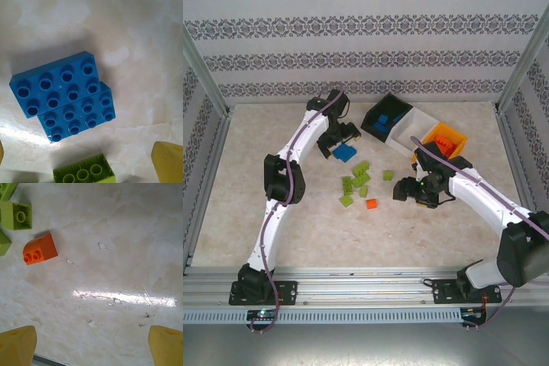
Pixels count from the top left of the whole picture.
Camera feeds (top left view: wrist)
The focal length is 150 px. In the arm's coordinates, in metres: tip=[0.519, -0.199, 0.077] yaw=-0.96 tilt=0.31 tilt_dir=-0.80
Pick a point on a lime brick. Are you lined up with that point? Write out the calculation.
Lime brick: at (84, 173)
Spot straight below the gripper: (65, 118)
Offset right in the picture: about 0.021 m
Offset up in the picture: about -0.083 m
Picture right, in the arm's axes = (cos(yaw), sin(yaw)) = (cos(-0.96), sin(-0.96)) = (0.574, -0.819)
Picture up, in the arm's axes = (-sin(yaw), cos(yaw)) = (0.819, 0.574)
Move = offset right * picture right + offset up * picture up = 0.021 * (0.574, -0.819) + (-0.083) * (0.819, 0.574) = (-0.056, -0.065) m
Goal = tip + move = (0.519, -0.199) + (-0.056, -0.065) = (0.463, -0.264) m
Distance to move = sqrt((-0.056)^2 + (-0.065)^2) = 0.086 m
Lined up (within 0.02 m)? 0.086 >= 0.02, so no
